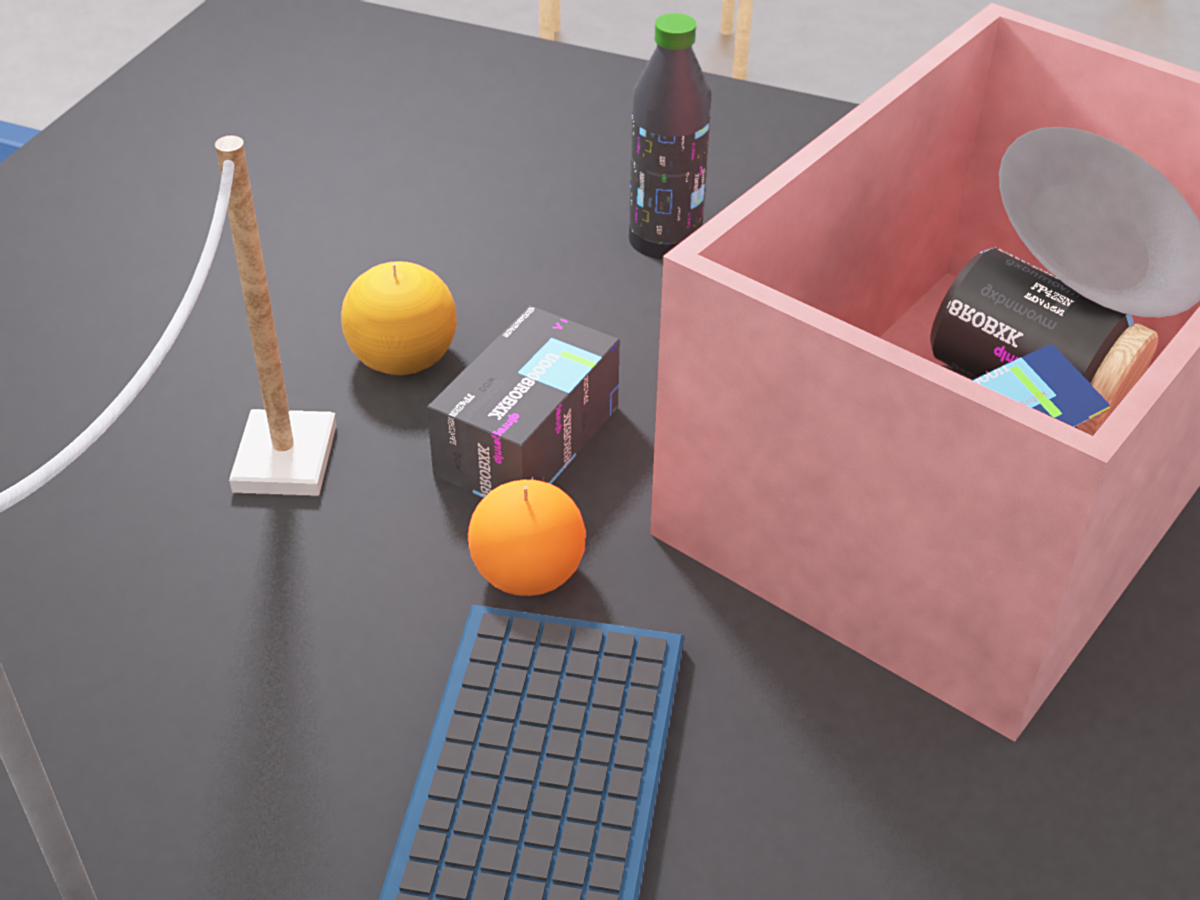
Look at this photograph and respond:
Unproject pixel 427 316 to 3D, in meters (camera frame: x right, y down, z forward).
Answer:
(-0.119, -0.092, 1.055)

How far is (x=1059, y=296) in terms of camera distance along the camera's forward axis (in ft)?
2.934

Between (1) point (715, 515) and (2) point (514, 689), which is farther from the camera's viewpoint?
(1) point (715, 515)

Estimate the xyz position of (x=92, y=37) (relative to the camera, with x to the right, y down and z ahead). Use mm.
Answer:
(-1101, -895, 3320)

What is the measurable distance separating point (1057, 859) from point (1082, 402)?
25.0 cm

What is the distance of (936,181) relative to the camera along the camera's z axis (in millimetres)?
1085

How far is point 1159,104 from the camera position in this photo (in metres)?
1.005

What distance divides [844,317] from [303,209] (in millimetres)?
466

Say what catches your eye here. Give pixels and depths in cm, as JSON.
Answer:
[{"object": "box", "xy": [524, 404], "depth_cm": 98.4}, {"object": "plate", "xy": [1103, 221], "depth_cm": 95.2}]

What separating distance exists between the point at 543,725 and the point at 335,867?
0.136m

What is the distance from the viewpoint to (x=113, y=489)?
1.012 meters

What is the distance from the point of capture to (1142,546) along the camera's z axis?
0.937m

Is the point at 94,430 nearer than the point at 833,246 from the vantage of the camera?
Yes

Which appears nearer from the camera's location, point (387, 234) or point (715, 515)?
point (715, 515)

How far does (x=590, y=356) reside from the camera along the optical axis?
3.346 feet

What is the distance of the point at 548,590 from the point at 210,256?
281mm

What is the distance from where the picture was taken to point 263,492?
1.008 metres

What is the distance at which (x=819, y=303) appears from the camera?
1.011 meters
